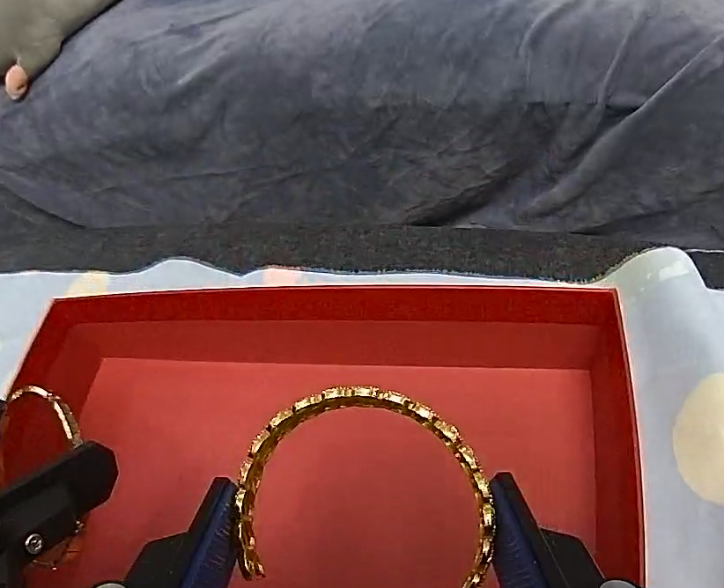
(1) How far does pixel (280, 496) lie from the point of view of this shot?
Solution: around 19.7 centimetres
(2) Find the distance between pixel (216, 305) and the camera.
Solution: around 21.2 centimetres
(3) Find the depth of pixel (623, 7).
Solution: around 52.9 centimetres
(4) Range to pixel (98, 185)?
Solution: around 81.1 centimetres
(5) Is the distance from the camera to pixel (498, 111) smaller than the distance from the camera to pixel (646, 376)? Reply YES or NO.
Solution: NO
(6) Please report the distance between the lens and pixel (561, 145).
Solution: around 62.7 centimetres
